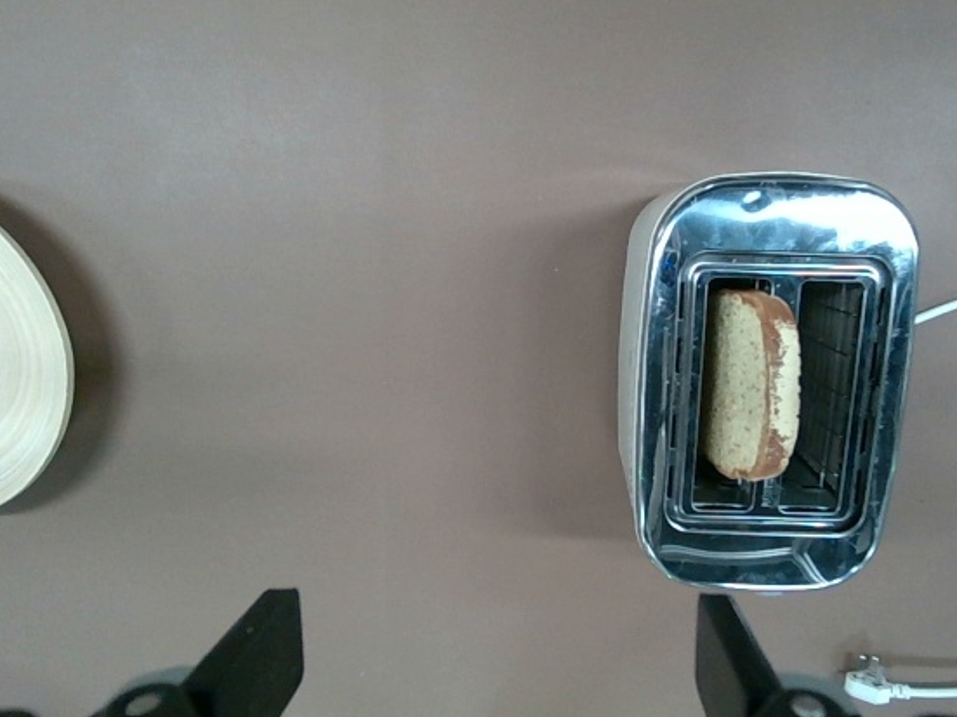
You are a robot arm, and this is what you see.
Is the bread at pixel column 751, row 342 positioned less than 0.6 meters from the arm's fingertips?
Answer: Yes
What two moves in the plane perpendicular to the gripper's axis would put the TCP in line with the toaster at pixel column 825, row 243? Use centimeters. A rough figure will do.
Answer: Right: 16 centimeters; up: 10 centimeters
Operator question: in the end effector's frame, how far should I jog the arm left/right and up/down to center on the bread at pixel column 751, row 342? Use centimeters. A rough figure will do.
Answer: Right: 12 centimeters; up: 5 centimeters
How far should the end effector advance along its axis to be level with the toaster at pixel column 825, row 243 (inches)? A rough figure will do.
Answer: Approximately 8 inches
